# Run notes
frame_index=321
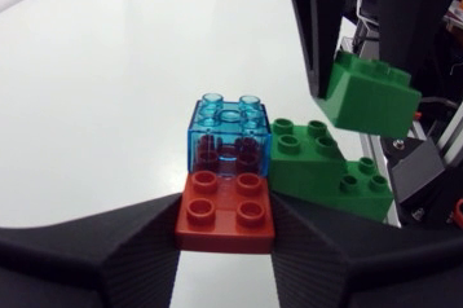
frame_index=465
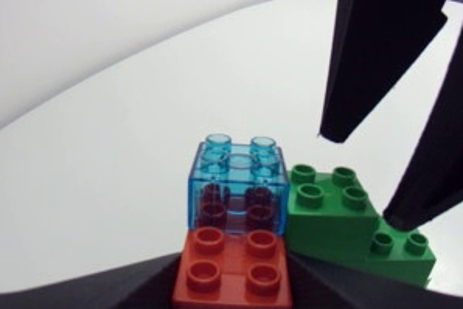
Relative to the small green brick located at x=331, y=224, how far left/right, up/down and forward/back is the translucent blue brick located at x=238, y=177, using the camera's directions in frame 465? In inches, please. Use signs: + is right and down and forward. -1.2, -0.6, +0.0
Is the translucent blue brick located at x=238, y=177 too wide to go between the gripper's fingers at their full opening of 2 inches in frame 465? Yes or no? no
